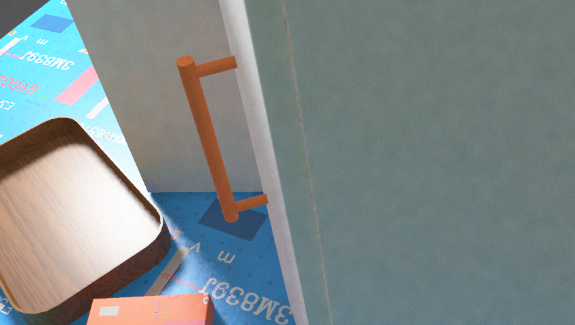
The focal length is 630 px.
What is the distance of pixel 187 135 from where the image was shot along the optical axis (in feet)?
2.260

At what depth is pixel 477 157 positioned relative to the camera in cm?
31.7

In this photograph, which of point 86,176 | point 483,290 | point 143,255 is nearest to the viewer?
point 483,290

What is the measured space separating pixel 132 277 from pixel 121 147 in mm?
222

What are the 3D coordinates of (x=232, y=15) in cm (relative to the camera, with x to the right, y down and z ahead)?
(-2.7, -7.2, 30.7)

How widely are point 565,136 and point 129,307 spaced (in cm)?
45.6

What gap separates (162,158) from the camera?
720mm

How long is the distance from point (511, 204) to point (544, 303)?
0.444 ft

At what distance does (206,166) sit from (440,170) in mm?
441

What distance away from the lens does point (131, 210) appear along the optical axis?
751mm

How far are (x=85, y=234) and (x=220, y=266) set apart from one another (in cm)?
17.4

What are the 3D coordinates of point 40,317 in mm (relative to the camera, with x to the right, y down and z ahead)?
(-249, 156, 631)

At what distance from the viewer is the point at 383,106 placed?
27.7cm

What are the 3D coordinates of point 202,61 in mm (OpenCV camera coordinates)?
(-83, -99, 613)

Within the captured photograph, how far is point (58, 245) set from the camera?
2.386 ft

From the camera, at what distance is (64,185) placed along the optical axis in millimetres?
795

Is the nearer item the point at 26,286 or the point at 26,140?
the point at 26,286

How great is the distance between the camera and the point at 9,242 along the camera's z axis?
29.12 inches

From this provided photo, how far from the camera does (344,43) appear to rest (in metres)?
0.248

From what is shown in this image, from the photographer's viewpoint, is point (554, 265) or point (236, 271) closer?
point (554, 265)

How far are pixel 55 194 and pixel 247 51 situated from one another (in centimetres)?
58.8

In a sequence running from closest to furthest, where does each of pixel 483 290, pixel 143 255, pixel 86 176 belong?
1. pixel 483 290
2. pixel 143 255
3. pixel 86 176
